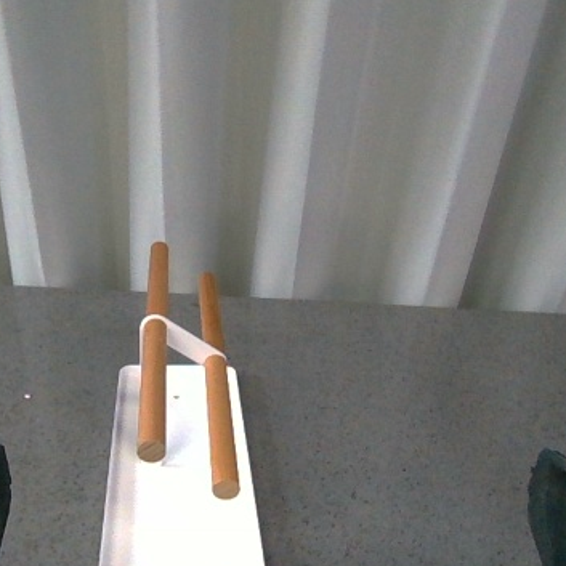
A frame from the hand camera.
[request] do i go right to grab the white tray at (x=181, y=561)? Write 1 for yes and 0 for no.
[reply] 0
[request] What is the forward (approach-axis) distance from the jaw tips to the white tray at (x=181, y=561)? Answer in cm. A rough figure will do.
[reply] Approximately 21 cm
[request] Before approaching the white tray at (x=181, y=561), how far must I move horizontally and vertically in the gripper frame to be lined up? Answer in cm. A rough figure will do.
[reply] Left 2 cm and down 26 cm
